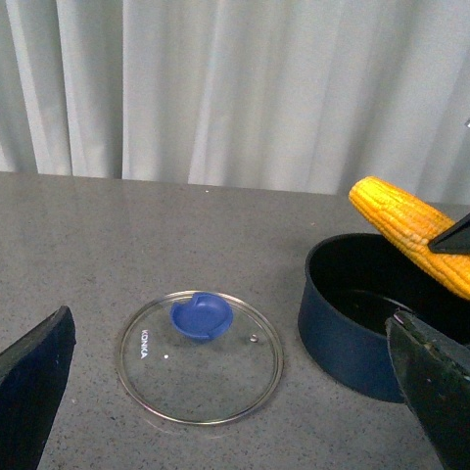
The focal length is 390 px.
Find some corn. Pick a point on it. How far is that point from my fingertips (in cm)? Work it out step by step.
Where the fingertips would meet: at (225, 323), depth ≈ 10.2 cm
Corn: at (427, 235), depth ≈ 34.3 cm
Ahead = object depth − fingertip depth = 34.3 − 10.2 = 24.1 cm
Right of the fingertips ≈ 20.0 cm
Down from the fingertips ≈ -2.6 cm
Total distance = √(ahead² + right² + down²) = √(24.1² + 20.0² + (-2.6)²) = 31.4 cm
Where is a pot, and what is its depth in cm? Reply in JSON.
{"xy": [358, 332], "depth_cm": 32.5}
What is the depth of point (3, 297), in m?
0.47
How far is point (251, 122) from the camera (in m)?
0.70
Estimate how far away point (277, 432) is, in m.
0.33
